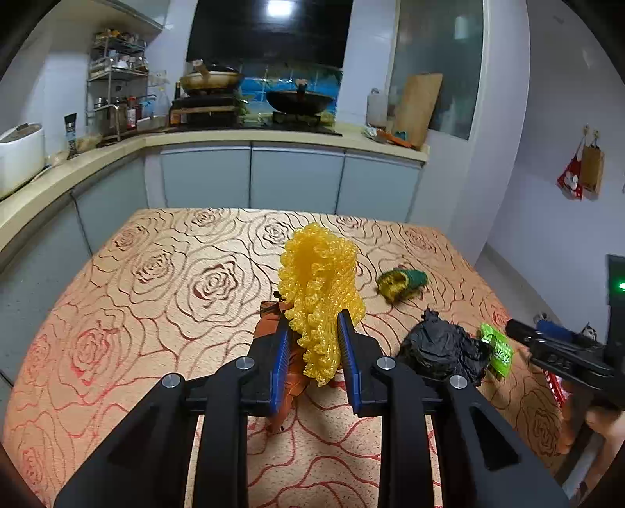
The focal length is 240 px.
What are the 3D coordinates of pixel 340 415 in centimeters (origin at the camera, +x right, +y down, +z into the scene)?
(2.3, 12.4, 16.3)

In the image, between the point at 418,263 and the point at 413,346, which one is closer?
the point at 413,346

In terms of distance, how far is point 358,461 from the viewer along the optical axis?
0.130 m

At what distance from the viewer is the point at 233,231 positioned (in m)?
0.373

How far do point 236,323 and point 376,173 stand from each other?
0.911 m

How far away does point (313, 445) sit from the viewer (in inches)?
5.50

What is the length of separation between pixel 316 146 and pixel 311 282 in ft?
2.838

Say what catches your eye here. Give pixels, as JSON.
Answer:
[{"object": "yellow foam fruit net", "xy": [318, 289]}, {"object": "orange-brown wrapper", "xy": [291, 376]}]

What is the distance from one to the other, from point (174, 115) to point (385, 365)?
1453 millimetres

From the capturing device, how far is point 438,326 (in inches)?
6.95

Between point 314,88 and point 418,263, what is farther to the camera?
point 314,88

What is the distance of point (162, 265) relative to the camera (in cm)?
28.1

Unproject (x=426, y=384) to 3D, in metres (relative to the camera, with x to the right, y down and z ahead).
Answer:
(0.040, 0.044, 0.070)

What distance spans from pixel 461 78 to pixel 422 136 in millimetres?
346

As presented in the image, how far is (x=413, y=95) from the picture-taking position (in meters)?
0.909

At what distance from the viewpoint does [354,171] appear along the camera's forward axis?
0.932m

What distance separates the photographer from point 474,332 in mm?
246

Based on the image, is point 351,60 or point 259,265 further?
point 351,60
